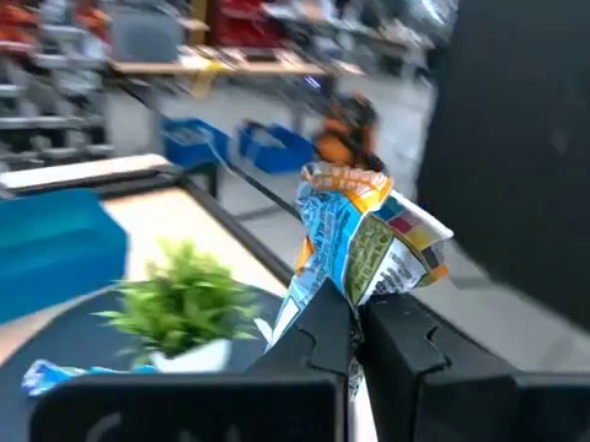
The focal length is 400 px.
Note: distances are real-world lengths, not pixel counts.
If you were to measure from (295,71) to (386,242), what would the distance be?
2737mm

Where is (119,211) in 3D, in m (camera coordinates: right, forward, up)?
(-0.310, 0.720, 0.016)

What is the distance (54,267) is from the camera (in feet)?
1.571

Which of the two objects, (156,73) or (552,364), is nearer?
(552,364)

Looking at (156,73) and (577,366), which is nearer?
(577,366)

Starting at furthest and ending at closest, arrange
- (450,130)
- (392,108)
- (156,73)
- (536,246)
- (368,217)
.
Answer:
(392,108) > (450,130) > (156,73) > (536,246) > (368,217)

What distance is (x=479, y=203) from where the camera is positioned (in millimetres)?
2230

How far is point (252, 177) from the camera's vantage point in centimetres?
281.0

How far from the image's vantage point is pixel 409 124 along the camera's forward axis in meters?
4.254

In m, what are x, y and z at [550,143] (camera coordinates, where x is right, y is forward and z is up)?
(1.210, 1.825, 0.370)

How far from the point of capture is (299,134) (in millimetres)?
3306

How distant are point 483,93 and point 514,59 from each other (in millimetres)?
229

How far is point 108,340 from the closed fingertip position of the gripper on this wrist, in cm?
44.3

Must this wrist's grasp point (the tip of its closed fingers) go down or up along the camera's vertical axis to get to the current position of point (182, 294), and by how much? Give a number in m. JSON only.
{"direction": "down", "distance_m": 0.046}

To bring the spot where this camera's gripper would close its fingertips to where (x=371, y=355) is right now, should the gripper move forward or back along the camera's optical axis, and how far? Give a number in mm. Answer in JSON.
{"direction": "back", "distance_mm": 25}

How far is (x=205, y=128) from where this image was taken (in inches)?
119.38

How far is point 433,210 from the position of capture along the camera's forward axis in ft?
8.429

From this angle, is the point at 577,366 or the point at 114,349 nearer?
the point at 114,349

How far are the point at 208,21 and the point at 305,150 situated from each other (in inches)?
59.64

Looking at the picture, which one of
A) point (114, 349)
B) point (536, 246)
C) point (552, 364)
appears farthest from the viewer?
point (536, 246)

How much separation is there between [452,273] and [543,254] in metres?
0.453

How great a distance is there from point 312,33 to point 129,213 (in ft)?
11.530

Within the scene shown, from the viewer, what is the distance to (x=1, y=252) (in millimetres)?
586

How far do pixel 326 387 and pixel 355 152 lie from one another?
115.91 inches

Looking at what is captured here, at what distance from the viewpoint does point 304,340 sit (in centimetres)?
6.8

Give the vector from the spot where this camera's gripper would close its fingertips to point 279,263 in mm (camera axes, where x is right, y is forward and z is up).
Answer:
(-38, 511, -46)

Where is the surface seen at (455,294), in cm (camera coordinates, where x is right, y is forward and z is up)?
(81.6, 198.1, -37.1)
